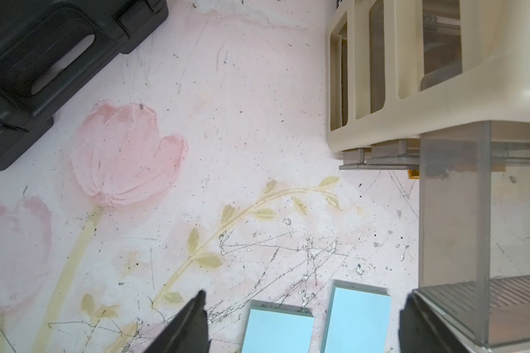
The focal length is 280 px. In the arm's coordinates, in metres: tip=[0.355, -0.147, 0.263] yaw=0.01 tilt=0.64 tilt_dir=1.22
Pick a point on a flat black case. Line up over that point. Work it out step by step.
Flat black case: pixel (18, 31)
Going straight down, the gripper lands at: (252, 227)
Gap right in the picture: about -0.203 m
Gap up in the picture: about 0.166 m
Picture right, in the arm's axes = (cos(yaw), sin(yaw)) = (cos(0.01), sin(0.01)) = (1.000, 0.010)
Picture up, in the arm's axes = (-sin(yaw), cos(yaw)) = (-0.010, 1.000)
Move = gap right * picture right + gap up * picture up = -0.203 * (1.000, 0.010) + 0.166 * (-0.010, 1.000) = (-0.205, 0.164) m
Goal = tip + move = (0.355, -0.147) + (-0.205, 0.164) = (0.150, 0.017) m
Distance to move = sqrt((-0.205)^2 + 0.164^2) = 0.263 m
Lined up before moving (within 0.02 m)? 0.263 >= 0.02, so no
